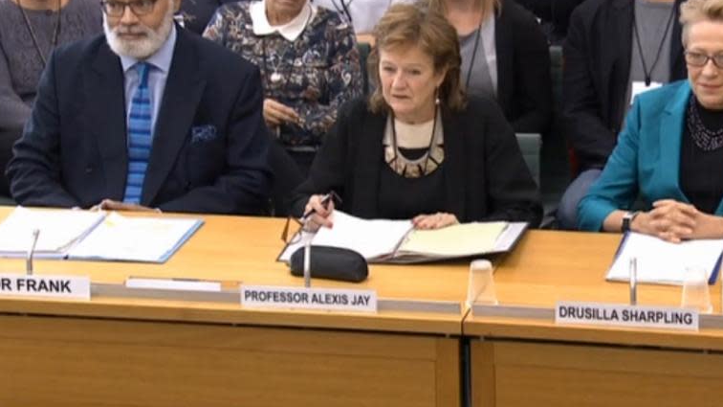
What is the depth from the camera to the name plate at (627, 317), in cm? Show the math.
Opposite edges: (554, 312), (699, 319)
True span across the line of sight ~ 28.1 cm
Span in the image = sqrt((699 - 554)**2 + (319 - 312)**2) = 145 px
Focal length ~ 1680 px
Depth = focal length * true span / span in the image = 1680 * 28.1 / 145 = 325.6 cm
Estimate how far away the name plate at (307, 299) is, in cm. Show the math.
Opposite edges: (239, 296), (377, 301)
True span across the line of sight ~ 27.9 cm
Span in the image = sqrt((377 - 239)**2 + (301 - 296)**2) = 138 px
Depth = focal length * true span / span in the image = 1680 * 27.9 / 138 = 339.7 cm
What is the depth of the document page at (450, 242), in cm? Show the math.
Opposite edges: (399, 246), (499, 237)
True span across the line of sight ~ 23.0 cm
Span in the image = sqrt((499 - 399)**2 + (246 - 237)**2) = 100 px
Depth = focal length * true span / span in the image = 1680 * 23.0 / 100 = 386.4 cm
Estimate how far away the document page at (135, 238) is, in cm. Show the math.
Opposite edges: (68, 257), (203, 221)
True span across the line of sight ~ 32.8 cm
Span in the image = sqrt((203 - 68)**2 + (257 - 221)**2) = 140 px
Depth = focal length * true span / span in the image = 1680 * 32.8 / 140 = 393.6 cm
